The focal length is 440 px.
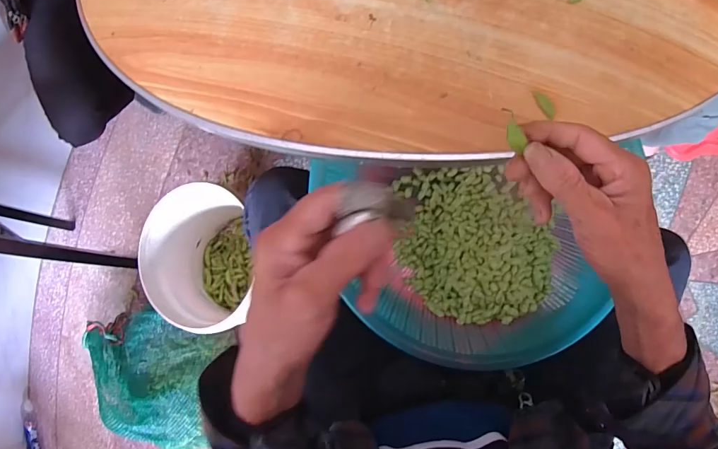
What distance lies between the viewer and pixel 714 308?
0.952m

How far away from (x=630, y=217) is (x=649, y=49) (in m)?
0.243

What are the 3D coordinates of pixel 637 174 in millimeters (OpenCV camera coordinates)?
(173, -33, 230)

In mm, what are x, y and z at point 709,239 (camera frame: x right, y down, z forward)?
(1035, 41, 986)

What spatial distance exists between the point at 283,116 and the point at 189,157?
3.130ft

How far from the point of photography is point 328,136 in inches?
14.39

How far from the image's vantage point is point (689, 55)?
0.337 m

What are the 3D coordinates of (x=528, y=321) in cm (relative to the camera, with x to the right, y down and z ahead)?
(22.6, 13.2, 54.3)

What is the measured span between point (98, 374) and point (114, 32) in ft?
3.118

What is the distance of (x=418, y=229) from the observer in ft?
2.025

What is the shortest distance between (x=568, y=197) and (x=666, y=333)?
0.130 meters

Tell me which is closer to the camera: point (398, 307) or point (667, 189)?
point (398, 307)

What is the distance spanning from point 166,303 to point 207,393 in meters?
0.642

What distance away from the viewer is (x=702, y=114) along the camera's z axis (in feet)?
1.962

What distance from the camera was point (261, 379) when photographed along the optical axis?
10.51 inches

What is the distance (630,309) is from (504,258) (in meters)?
0.304

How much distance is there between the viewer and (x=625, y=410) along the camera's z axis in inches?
10.39

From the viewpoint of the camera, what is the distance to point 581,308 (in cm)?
51.2

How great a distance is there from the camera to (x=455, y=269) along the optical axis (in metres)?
0.578
